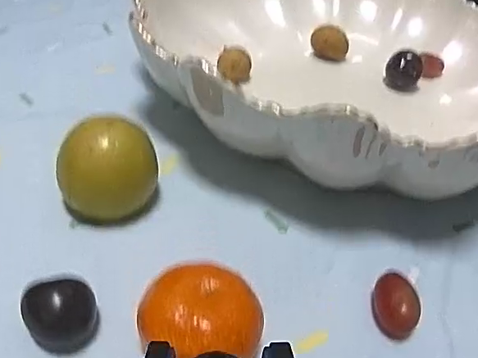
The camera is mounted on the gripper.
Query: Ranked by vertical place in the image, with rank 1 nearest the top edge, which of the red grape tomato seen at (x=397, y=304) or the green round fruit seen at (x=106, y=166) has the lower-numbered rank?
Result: The green round fruit
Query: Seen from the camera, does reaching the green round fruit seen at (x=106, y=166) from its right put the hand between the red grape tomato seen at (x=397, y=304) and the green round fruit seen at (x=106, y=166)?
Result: Yes
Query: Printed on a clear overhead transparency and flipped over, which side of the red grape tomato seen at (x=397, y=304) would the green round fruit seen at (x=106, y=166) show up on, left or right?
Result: Right
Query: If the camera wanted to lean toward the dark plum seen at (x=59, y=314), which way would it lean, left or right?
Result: Left
